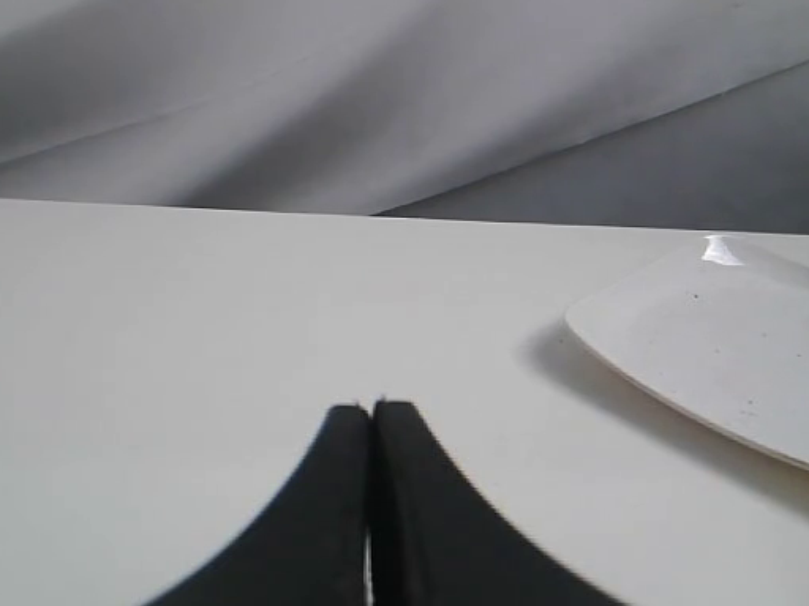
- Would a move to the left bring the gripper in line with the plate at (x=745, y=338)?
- No.
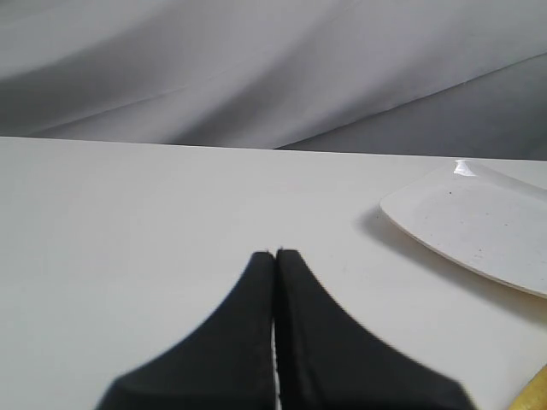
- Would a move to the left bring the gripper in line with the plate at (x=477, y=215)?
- No.
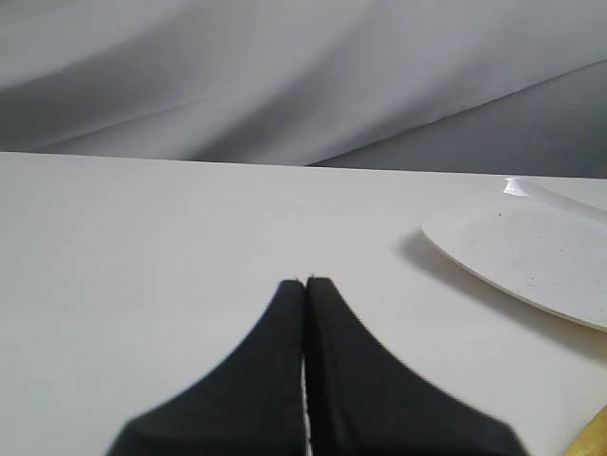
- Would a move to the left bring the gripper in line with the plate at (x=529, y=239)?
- No.
